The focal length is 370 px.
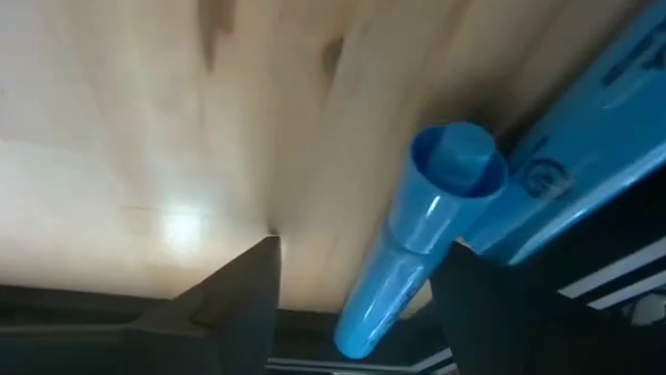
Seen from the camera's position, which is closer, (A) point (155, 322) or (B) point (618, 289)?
(A) point (155, 322)

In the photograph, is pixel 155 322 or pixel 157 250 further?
pixel 157 250

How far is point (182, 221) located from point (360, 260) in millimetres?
58

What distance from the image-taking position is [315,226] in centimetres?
10.7

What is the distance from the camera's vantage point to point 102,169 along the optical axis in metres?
0.087

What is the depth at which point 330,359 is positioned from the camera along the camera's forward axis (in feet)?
0.508

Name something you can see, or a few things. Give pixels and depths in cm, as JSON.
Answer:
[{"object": "blue marker", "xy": [423, 231], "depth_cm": 7.8}]

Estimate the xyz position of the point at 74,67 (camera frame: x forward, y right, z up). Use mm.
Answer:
(65, -47, 22)

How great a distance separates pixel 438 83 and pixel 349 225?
0.051 m

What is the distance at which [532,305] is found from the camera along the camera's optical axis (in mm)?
67

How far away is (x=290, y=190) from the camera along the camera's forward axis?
93mm

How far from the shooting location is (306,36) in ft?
0.197

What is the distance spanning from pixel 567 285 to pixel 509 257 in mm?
19

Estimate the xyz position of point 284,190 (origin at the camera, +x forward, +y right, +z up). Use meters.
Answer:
(0.093, -0.012, -0.001)

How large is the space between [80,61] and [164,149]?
0.93 inches

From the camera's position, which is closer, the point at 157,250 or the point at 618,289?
the point at 618,289

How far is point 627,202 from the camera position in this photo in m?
0.075

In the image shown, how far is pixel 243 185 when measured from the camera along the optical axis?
9.2 cm
